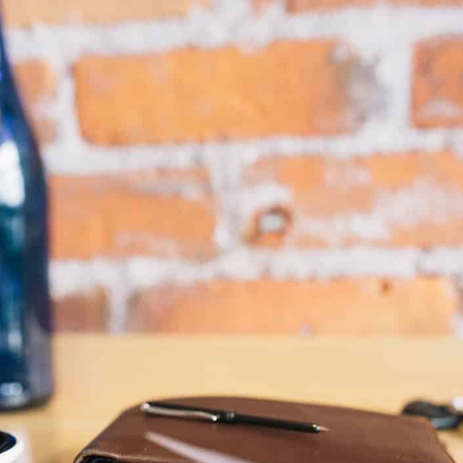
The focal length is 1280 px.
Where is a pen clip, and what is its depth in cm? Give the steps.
Pixel: (180, 412)
Edge pixels: (140, 408), (220, 417)
Size in pixels = √((220 - 140)² + (417 - 408)²) = 81 px
Actual size ≈ 3.8 cm
Distance from the camera = focal length · actual size / size in pixels = 1280 · 3.8 / 81 = 60.0 cm
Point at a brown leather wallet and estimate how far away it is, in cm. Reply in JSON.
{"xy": [306, 456], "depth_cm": 55.2}
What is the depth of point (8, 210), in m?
0.753
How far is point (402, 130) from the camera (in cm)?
83.5
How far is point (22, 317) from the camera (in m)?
0.766
